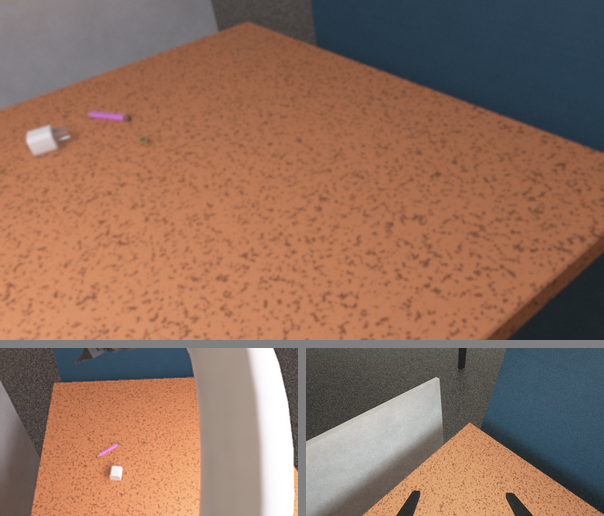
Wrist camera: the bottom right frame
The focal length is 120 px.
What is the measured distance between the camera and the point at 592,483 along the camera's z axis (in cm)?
49.4

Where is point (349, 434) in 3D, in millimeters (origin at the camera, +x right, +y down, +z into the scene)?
(-324, 6, 376)

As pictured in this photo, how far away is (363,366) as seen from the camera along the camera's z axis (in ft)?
7.224

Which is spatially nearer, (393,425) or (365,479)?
(393,425)

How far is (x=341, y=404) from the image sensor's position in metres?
1.598

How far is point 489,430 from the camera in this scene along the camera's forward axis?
73.9 cm

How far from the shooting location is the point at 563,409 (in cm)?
41.5

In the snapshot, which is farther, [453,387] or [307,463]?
[453,387]

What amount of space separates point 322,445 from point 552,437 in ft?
2.557

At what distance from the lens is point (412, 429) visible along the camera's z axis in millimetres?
581

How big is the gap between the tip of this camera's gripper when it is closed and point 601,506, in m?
0.798

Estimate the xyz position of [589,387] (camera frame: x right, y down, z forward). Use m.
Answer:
(0.376, -0.126, 0.342)

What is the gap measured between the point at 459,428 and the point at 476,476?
1.049m

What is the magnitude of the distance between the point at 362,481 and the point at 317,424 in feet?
4.832

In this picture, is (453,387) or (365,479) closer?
(365,479)

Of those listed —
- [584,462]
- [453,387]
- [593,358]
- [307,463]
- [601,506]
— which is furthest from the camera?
[453,387]

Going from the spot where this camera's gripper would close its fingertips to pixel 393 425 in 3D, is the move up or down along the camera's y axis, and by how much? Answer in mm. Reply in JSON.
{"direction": "up", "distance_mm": 75}

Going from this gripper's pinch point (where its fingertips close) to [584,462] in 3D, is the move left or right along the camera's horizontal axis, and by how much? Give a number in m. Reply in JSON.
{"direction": "right", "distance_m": 0.489}

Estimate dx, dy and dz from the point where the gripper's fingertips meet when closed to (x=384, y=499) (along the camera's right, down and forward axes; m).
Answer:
(-0.210, 0.141, 0.248)

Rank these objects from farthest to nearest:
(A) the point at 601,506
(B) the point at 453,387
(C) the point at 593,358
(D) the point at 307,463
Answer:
(B) the point at 453,387 > (A) the point at 601,506 > (D) the point at 307,463 > (C) the point at 593,358

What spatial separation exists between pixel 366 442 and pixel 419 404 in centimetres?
23.7

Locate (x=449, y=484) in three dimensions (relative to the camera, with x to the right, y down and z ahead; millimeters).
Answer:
(-17, 164, 382)

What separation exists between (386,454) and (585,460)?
2.638 feet

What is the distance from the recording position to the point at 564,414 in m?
0.420

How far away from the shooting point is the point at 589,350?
0.998 feet

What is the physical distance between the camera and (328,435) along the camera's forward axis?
0.336m

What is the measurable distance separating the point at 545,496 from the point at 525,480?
0.067 m
